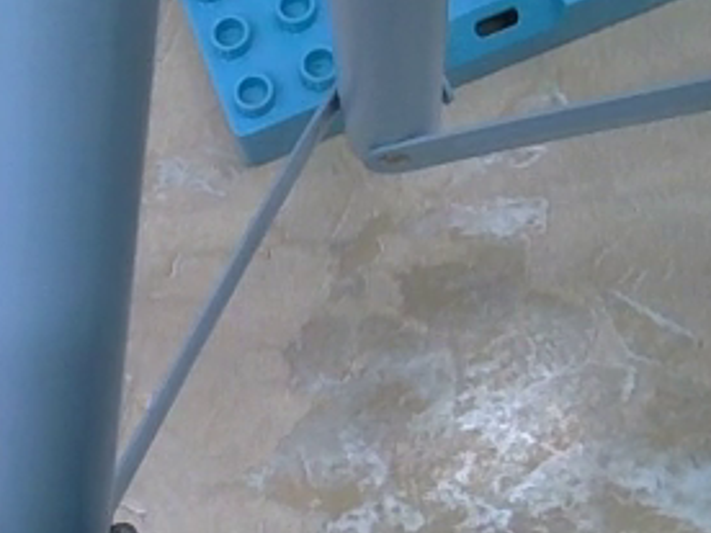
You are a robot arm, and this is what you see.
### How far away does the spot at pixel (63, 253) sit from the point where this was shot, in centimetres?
7.6cm

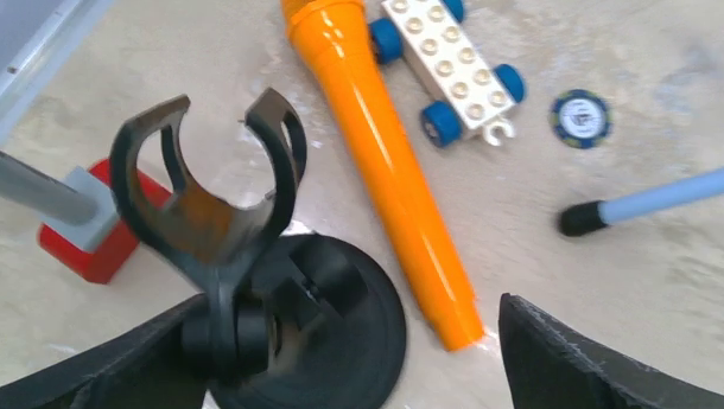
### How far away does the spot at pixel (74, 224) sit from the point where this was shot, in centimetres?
25.1cm

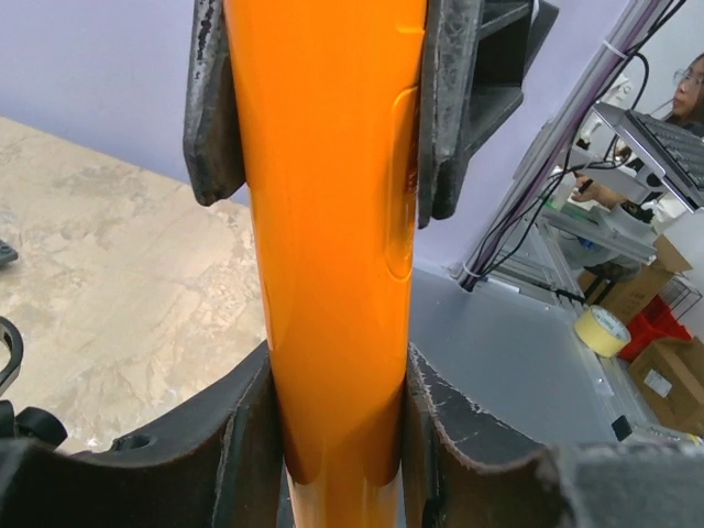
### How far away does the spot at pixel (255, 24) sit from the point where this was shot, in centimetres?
7.1cm

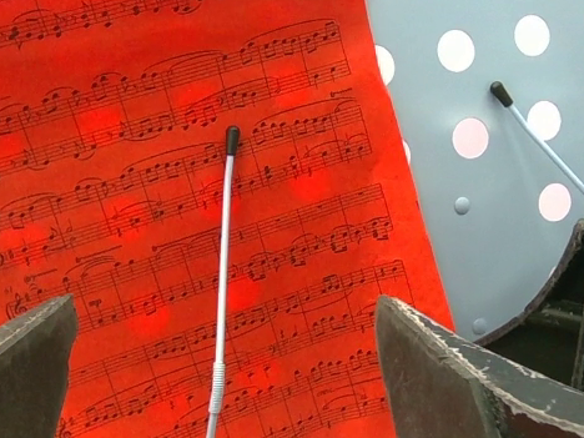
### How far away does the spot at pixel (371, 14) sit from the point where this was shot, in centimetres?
24.7cm

